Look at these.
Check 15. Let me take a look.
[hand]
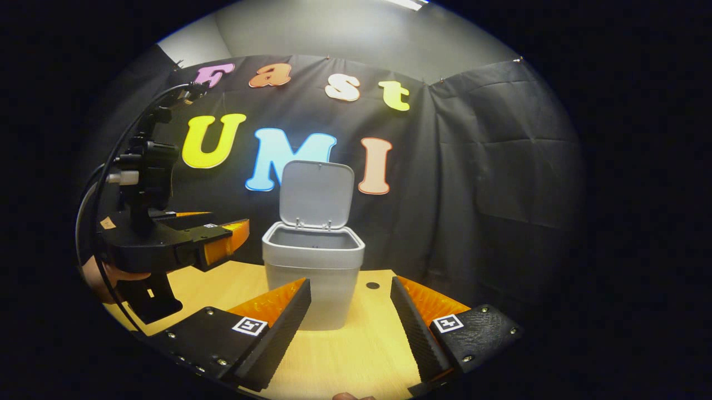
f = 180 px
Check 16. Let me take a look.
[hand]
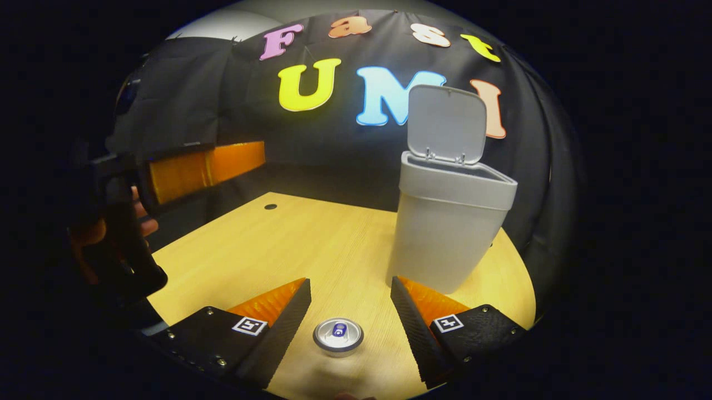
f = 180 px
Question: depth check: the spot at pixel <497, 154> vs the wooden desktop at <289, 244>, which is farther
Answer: The spot at pixel <497, 154>

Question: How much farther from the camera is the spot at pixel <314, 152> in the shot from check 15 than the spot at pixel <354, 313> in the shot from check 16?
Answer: 41.8 cm

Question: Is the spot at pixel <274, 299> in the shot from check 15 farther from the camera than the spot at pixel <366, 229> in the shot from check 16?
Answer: Nope

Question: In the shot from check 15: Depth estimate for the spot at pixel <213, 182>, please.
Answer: 56.0 cm

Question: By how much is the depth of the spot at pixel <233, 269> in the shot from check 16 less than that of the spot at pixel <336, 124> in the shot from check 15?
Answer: 40.0 cm

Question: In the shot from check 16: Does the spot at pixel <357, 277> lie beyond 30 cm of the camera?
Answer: Yep

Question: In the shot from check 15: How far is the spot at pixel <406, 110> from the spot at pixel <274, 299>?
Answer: 110.8 cm

